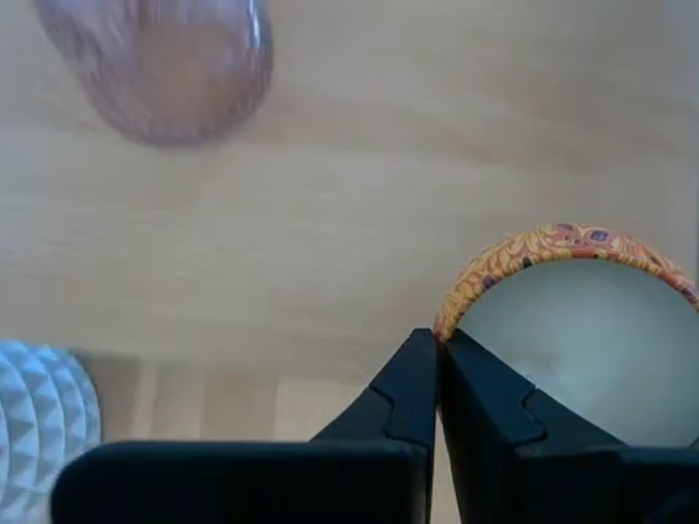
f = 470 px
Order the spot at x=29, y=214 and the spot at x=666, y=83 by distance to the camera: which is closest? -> The spot at x=666, y=83
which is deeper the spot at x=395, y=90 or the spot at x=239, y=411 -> The spot at x=239, y=411
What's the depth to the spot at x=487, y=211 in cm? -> 14.9 cm
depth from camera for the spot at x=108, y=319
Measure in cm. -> 16.6 cm
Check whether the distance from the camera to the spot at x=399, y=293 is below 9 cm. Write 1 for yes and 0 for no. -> 0
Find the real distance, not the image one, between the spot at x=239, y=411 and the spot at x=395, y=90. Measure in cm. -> 22.6 cm
